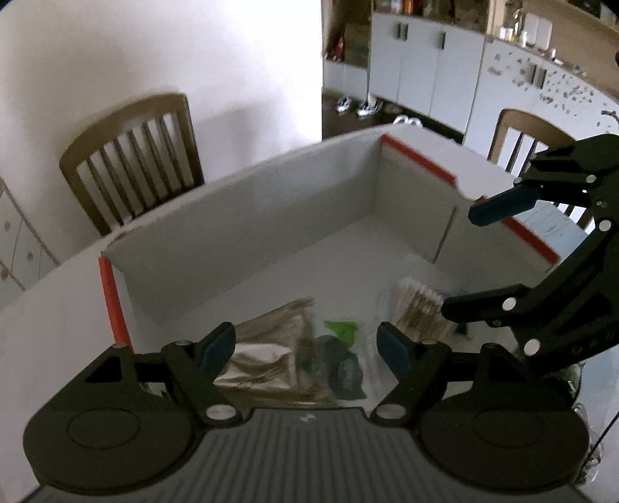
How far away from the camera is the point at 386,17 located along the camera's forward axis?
1606mm

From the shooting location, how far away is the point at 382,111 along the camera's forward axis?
2.319 m

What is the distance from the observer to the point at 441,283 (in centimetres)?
27.5

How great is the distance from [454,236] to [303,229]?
0.150 metres

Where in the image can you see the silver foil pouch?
(271, 348)

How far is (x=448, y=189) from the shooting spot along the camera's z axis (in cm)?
23.0

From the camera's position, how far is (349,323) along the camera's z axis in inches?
8.24

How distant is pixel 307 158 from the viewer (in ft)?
0.777

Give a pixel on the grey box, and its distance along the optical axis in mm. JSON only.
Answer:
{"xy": [247, 216], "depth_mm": 237}

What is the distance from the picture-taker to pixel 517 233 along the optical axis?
0.609 feet

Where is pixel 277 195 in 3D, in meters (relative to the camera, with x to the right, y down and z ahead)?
(-0.025, -0.052, 0.243)

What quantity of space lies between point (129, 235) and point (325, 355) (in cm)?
16.0

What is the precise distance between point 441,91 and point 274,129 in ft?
4.670

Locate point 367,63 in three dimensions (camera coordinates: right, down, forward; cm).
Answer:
(51.5, -165.1, 204.2)

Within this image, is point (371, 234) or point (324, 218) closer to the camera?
point (324, 218)

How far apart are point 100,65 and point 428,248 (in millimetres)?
961

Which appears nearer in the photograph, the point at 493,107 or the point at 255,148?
the point at 255,148

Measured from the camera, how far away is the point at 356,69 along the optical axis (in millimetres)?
2179

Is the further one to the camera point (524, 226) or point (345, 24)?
point (345, 24)
